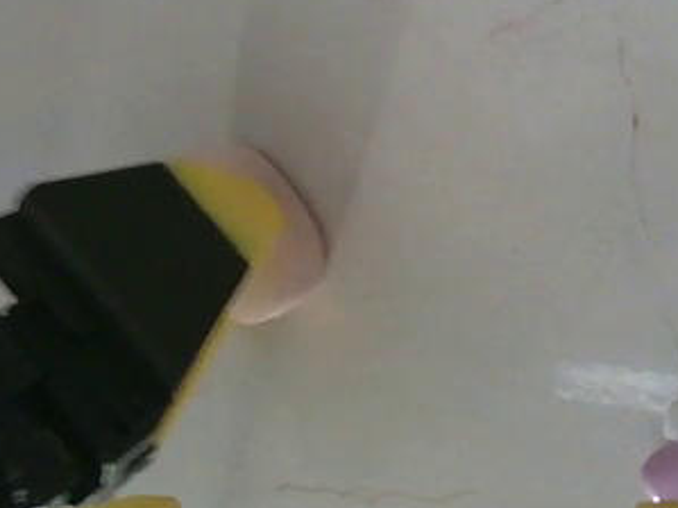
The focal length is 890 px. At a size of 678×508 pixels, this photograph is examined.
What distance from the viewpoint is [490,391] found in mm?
249

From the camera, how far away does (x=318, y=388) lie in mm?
301

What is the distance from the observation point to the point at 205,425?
0.357 meters

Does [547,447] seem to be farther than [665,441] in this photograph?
Yes

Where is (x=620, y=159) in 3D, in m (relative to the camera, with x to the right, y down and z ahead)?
(0.066, -0.022, 0.203)

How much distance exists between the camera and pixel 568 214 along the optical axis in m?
0.217

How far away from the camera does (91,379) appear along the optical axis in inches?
8.30

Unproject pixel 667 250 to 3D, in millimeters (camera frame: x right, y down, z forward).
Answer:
(76, -1, 201)

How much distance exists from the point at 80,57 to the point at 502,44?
194mm

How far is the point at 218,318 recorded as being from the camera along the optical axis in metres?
0.229

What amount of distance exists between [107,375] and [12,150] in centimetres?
22.6

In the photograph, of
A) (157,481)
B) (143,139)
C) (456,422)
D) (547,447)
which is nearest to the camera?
(547,447)

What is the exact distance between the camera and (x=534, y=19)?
209 mm

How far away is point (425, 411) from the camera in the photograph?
0.269m

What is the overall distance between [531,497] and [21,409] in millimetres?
137

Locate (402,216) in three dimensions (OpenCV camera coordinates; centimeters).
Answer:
(1.8, -1.1, 25.5)

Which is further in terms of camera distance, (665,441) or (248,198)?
(248,198)

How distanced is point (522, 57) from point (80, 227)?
0.375 ft

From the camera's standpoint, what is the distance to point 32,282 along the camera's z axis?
8.48 inches

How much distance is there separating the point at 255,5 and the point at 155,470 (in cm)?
21.4

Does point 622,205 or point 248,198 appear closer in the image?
point 622,205

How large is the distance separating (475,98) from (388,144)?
0.033m

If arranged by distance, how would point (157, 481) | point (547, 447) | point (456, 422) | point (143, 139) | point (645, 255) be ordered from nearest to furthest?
point (645, 255) → point (547, 447) → point (456, 422) → point (143, 139) → point (157, 481)
